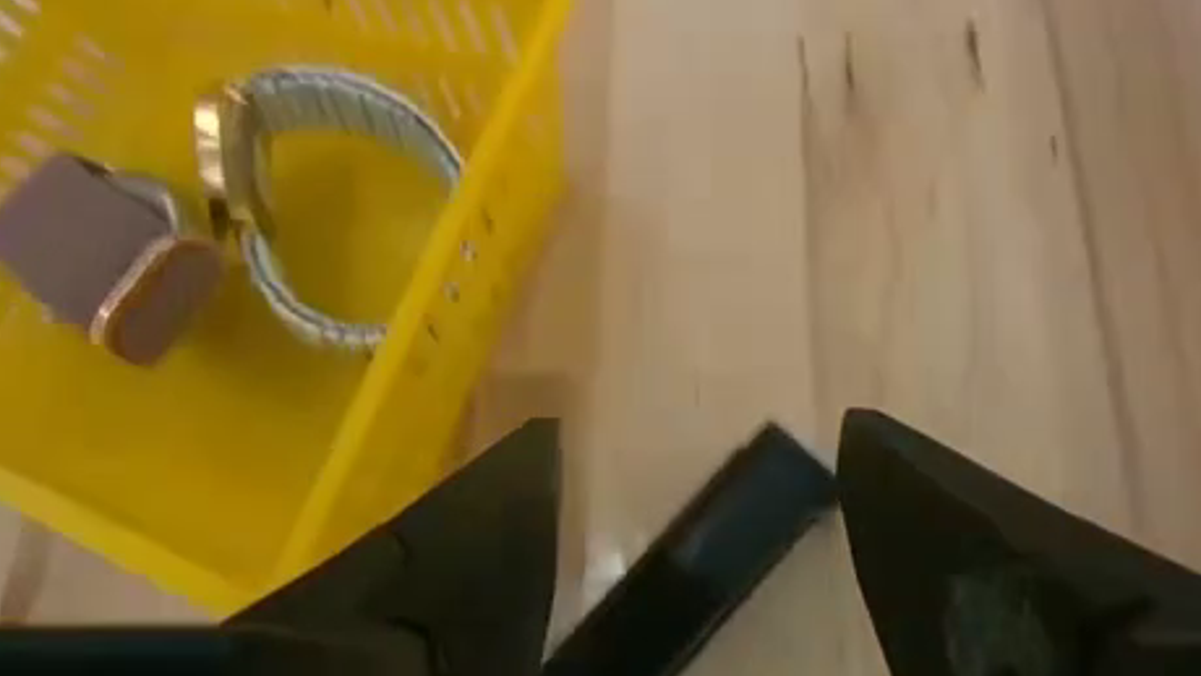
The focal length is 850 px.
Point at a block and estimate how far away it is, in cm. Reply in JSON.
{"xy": [693, 567], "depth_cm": 14.7}
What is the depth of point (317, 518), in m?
0.116
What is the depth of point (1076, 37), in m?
0.182
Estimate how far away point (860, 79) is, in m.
0.189
